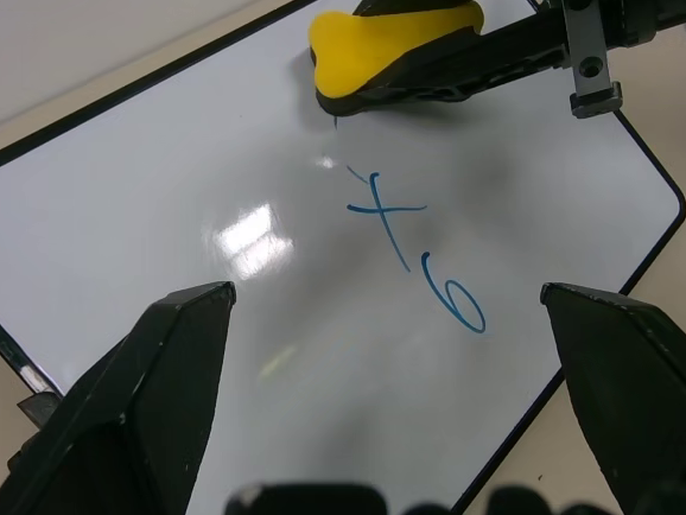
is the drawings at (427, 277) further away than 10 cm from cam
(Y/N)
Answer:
Y.
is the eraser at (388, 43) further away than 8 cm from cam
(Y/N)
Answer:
Y.
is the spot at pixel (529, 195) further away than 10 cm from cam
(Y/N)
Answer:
Y.
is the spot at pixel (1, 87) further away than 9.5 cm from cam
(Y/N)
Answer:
Y.
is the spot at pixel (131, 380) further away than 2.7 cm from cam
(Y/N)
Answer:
Y.
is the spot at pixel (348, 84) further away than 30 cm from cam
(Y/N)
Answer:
N.
